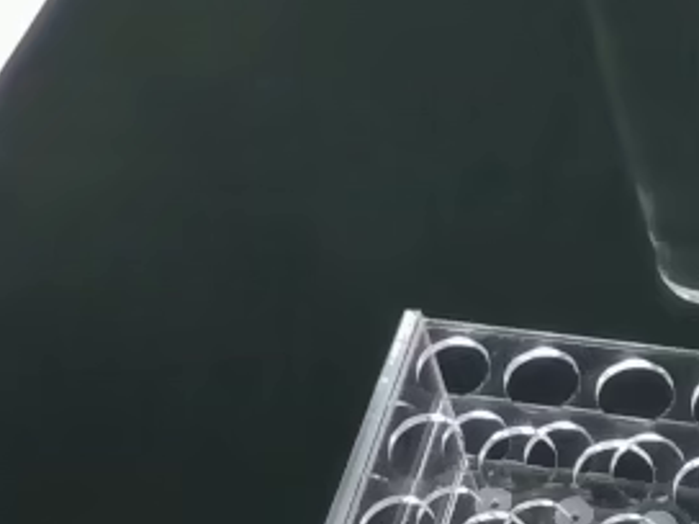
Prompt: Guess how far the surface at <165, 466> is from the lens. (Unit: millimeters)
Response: About 500mm.

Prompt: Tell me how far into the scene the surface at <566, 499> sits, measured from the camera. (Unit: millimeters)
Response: About 454mm.

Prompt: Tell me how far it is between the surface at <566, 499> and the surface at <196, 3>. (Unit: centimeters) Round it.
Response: About 30cm.

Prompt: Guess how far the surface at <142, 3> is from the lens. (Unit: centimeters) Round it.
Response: About 66cm.

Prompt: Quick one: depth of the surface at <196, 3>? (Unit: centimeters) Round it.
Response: About 66cm.

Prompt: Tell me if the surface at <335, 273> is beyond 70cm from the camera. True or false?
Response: False.

